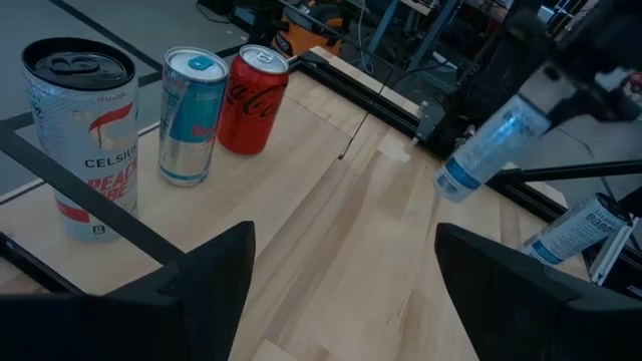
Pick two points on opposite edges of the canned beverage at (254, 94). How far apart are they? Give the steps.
Physical span ≈ 12.8 cm
Endpoints: (240, 152), (266, 47)
Apparent span = sqrt((266 - 240)^2 + (152 - 47)^2) = 108 px
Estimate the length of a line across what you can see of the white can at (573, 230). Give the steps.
Physical span ≈ 5.7 cm
Endpoints: (564, 214), (583, 248)
Apparent span = sqrt((583 - 564)^2 + (248 - 214)^2) = 39 px
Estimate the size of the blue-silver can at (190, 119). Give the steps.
Physical span ≈ 14.0 cm
Endpoints: (183, 186), (198, 48)
Apparent span = sqrt((198 - 183)^2 + (186 - 48)^2) = 139 px
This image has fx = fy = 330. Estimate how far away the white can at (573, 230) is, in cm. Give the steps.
Depth = focal length * physical span / apparent span = 330 * 5.7 / 39 = 48.2 cm
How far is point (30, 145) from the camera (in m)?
0.165
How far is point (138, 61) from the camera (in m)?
1.925
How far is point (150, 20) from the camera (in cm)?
231.6
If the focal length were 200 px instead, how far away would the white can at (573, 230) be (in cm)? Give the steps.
Depth = focal length * physical span / apparent span = 200 * 5.7 / 39 = 29.2 cm
